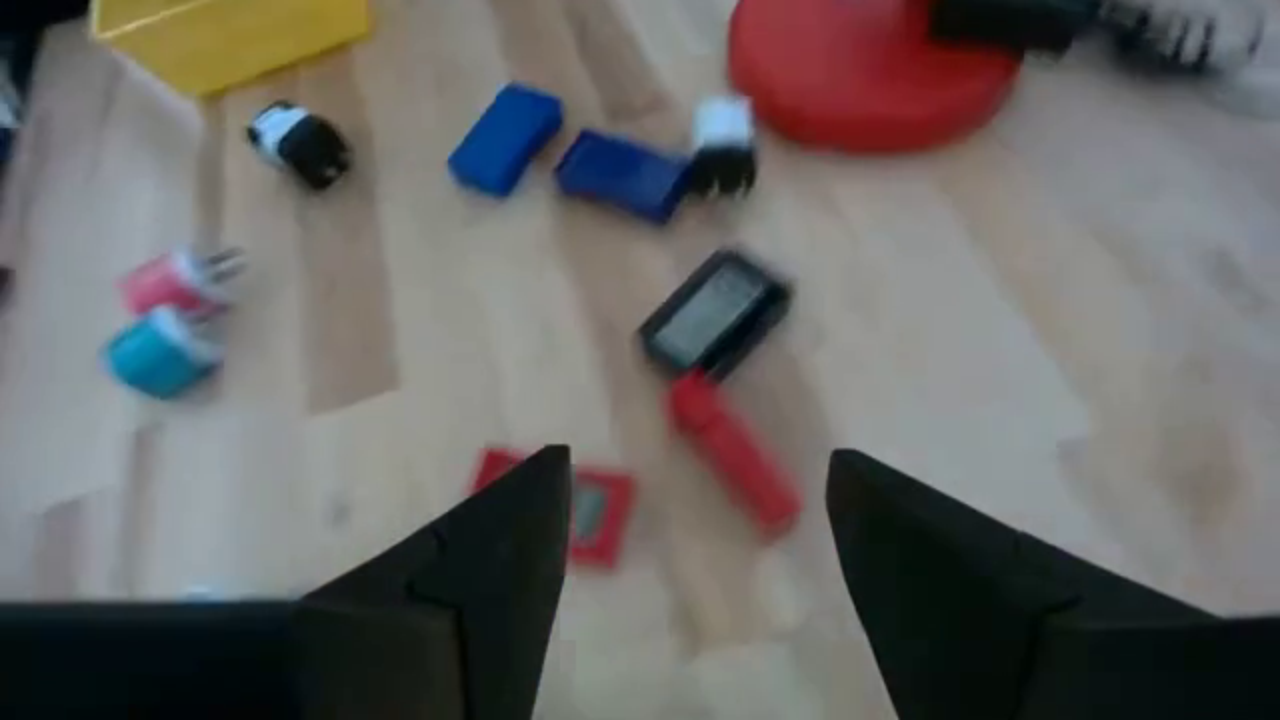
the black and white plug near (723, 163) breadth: 1 inch
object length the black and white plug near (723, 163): 2 inches
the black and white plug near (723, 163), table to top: 1 inch
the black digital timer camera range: 11 inches
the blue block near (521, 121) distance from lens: 13 inches
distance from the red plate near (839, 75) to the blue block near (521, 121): 6 inches
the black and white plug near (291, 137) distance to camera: 13 inches
